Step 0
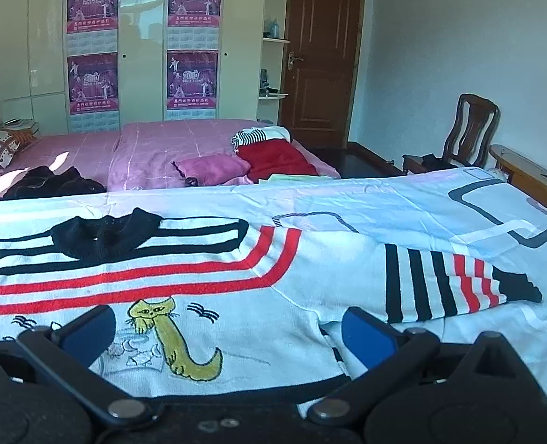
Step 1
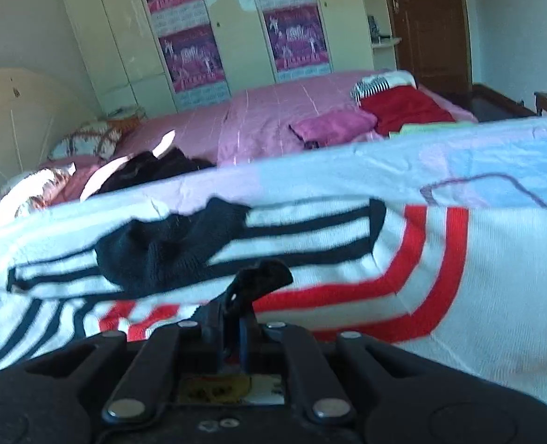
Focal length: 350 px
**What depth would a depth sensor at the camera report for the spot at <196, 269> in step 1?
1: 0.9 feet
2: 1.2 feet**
1

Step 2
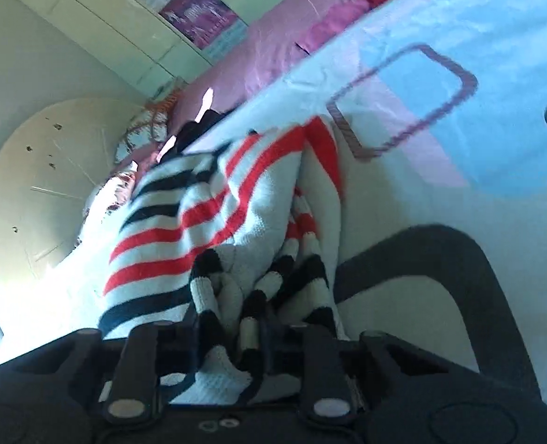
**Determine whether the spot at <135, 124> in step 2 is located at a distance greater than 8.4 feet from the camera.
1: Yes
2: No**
2

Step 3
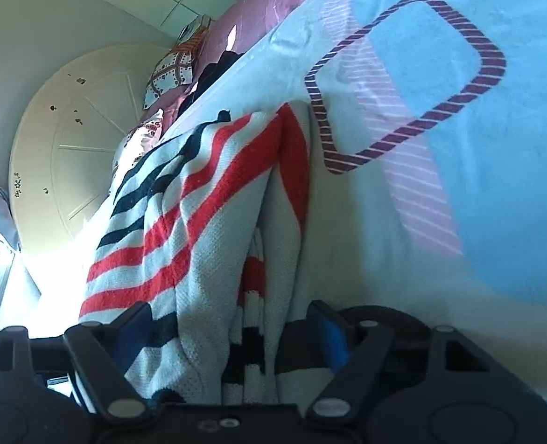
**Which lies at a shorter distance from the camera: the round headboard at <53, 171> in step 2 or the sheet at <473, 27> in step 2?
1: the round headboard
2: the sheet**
2

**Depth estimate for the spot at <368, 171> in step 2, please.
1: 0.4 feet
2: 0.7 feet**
2

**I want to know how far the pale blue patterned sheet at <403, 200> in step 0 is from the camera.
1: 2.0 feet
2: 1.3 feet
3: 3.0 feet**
1

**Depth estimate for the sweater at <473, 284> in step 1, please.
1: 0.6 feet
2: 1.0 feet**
1

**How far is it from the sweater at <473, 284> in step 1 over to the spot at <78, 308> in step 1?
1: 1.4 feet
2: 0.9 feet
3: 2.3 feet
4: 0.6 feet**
2

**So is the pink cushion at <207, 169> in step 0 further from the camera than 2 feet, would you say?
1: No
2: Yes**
2

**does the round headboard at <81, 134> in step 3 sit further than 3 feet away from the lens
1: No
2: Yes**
2

